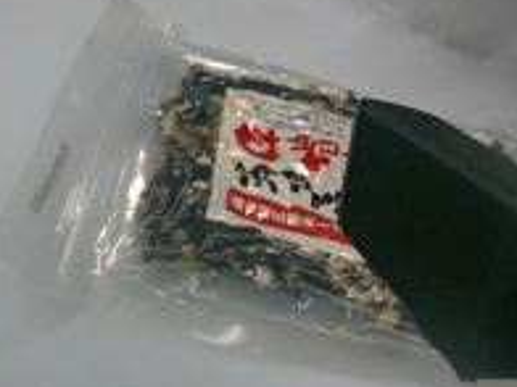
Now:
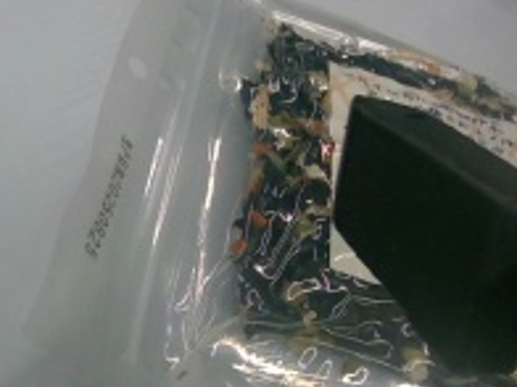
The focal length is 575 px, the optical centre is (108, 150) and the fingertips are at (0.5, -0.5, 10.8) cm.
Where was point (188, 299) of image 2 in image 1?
[104, 240]
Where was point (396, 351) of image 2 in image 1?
[251, 268]
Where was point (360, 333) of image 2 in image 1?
[224, 257]
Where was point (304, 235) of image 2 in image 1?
[191, 200]
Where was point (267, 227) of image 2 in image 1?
[165, 196]
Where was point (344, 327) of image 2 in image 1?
[212, 253]
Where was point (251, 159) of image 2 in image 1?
[159, 154]
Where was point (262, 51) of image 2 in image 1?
[177, 83]
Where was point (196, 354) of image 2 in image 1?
[109, 271]
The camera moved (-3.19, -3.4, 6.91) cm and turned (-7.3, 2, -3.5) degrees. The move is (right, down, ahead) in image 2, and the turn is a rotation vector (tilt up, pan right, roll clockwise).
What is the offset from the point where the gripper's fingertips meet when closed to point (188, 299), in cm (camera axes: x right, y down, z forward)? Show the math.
Match in image 1: (104, 240)
Lens distortion: small
With the camera's turn undone = (104, 240) rotated by (7.3, -2, 3.5) degrees = (81, 165)
Parallax in y = 165 - 299 = -134 px
Pixels from centre = 165 - 150 = 15 px
Depth = (focal length * move down - pixels from centre * move ahead) / parallax = (575 * (-3.4) - 15 * 6.91) / (-134) = (-1955 - 103.65) / (-134) = -2058.65 / (-134) = 15.4 cm
Right of the camera = (x - centre x) * depth / focal length = (188 - 108) * 15.4 / 575 = 2.1 cm
Down from the camera = (y - centre y) * depth / focal length = (299 - 150) * 15.4 / 575 = 4.0 cm
From the fingertips = (right, down, depth) - fingertips = (2.1, 4.0, 15.4) - (0.5, -0.5, 10.8) = (1.6, 4.5, 4.6) cm
If I closed now, would that point be between the fingertips? no
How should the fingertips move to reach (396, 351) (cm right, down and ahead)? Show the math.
Match in image 1: (251, 268)
Lens distortion: small
With the camera's turn undone = (251, 268) rotated by (7.3, -2, 3.5) degrees = (222, 200)
Parallax in x = 222 - 396 = -174 px
Pixels from centre = 222 - 108 = 114 px
Depth = (focal length * move right - pixels from centre * move ahead) / parallax = (575 * (-3.19) - 114 * 6.91) / (-174) = (-1834.25 - 787.74) / (-174) = -2621.99 / (-174) = 15.1 cm
Right of the camera = (x - centre x) * depth / focal length = (396 - 108) * 15.1 / 575 = 7.6 cm
Down from the camera = (y - centre y) * depth / focal length = (351 - 150) * 15.1 / 575 = 5.3 cm
From the fingertips = (right, down, depth) - fingertips = (7.6, 5.3, 15.1) - (0.5, -0.5, 10.8) = (7.1, 5.8, 4.3) cm
If I closed now, would that point be between the fingertips? no
